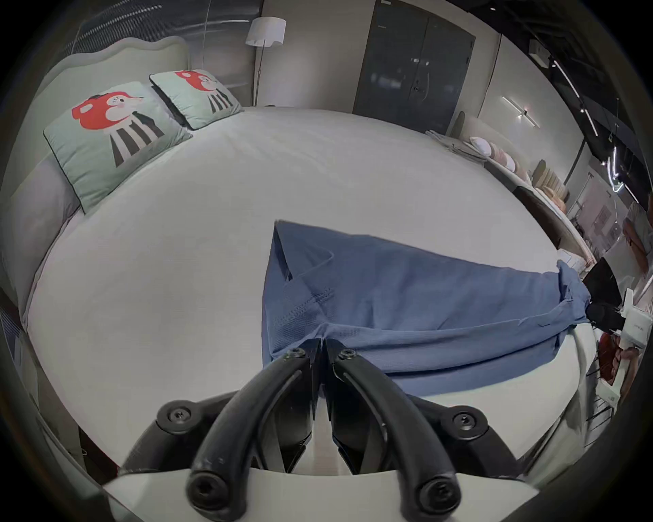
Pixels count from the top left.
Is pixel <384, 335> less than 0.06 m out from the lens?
no
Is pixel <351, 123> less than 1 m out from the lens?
yes
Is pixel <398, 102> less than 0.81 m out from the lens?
no
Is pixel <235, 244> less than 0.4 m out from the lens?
yes
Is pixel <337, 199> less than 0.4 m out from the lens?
yes
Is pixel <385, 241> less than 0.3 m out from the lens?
yes
